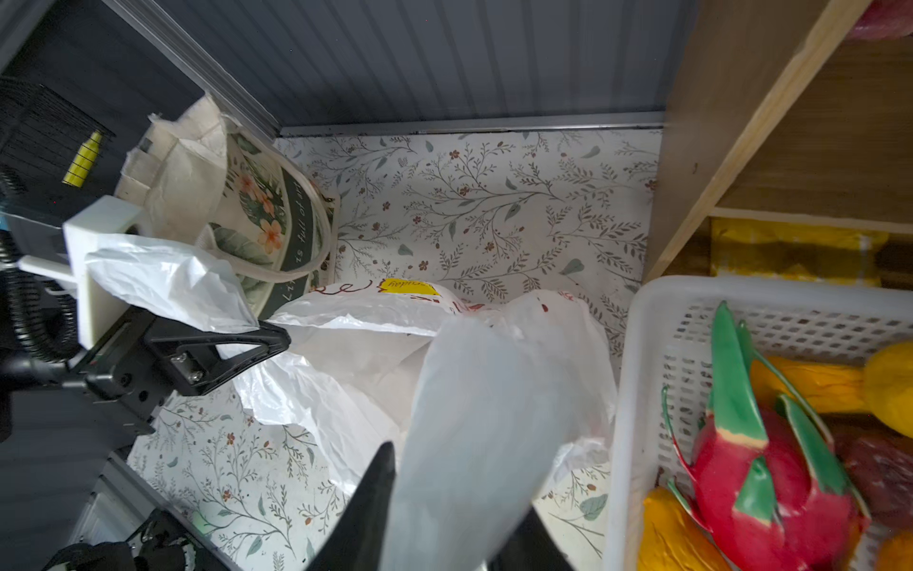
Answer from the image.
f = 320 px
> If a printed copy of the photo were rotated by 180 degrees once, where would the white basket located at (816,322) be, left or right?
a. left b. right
a
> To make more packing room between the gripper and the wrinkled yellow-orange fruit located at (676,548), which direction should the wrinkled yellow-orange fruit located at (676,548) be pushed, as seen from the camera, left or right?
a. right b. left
a
